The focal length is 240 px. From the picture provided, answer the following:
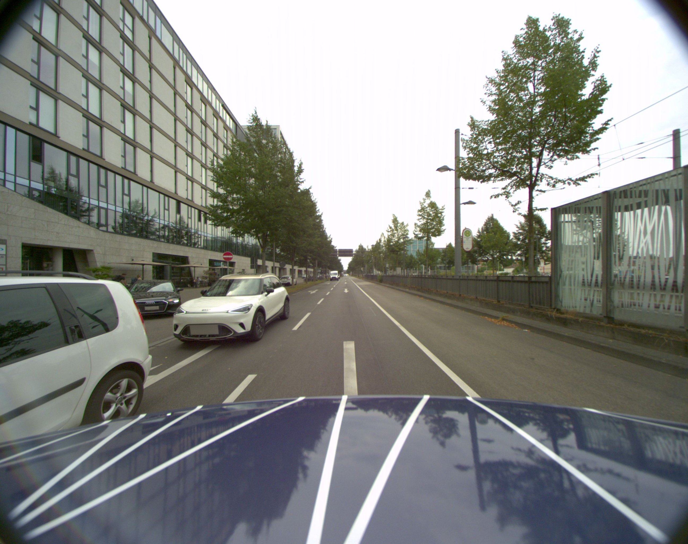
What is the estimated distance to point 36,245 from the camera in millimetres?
14803

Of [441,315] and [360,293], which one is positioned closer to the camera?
[441,315]

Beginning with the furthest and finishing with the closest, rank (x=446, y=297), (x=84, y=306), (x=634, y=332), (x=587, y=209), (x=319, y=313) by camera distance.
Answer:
(x=446, y=297) → (x=319, y=313) → (x=587, y=209) → (x=634, y=332) → (x=84, y=306)

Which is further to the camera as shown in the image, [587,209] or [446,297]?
[446,297]

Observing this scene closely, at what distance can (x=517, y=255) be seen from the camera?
40.1 m

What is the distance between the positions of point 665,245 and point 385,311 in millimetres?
7753

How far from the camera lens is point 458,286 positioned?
37.1 ft

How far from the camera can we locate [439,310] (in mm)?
10490

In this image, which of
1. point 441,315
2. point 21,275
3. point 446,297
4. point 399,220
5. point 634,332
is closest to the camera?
point 634,332

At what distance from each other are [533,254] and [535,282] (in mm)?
972

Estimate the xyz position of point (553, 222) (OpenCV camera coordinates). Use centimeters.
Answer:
(525, -131, 608)

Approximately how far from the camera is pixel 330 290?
965 inches

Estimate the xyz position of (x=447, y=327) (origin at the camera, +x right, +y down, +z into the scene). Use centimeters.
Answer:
(310, 158, 731)

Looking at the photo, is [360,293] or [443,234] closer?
[443,234]

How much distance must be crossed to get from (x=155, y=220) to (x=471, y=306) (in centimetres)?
2905

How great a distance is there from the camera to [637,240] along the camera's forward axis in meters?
4.37

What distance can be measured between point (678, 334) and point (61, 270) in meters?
28.3

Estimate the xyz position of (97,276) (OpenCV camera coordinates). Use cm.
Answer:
(-1839, 12, 1796)

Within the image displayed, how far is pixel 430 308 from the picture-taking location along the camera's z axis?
11.1 m

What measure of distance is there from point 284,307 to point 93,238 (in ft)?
65.0

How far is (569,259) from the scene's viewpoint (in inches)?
228

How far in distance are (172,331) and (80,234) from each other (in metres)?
19.9

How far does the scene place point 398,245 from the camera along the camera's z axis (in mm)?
26278
